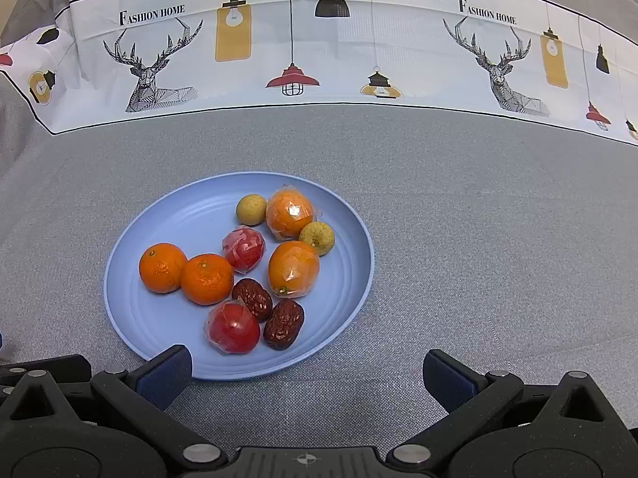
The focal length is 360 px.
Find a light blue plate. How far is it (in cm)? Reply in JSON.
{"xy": [192, 217], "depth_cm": 31.0}
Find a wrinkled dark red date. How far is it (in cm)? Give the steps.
Pixel: (280, 333)
Edges: (272, 347), (295, 301)
Apparent size = sqrt((295 - 272)**2 + (347 - 301)**2) = 51 px
Real size ~ 3.3 cm
Distance from the camera = focal length * real size / apparent size = 360 * 3.3 / 51 = 23.3 cm
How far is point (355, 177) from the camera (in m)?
0.357
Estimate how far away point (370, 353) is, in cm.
22.6
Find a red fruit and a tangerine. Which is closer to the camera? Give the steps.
Red fruit: at (232, 329), depth ~ 21.1 cm
Tangerine: at (206, 275), depth ~ 23.5 cm
Depths: 21.1 < 23.5
Closer to the camera: red fruit
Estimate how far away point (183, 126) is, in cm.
44.8
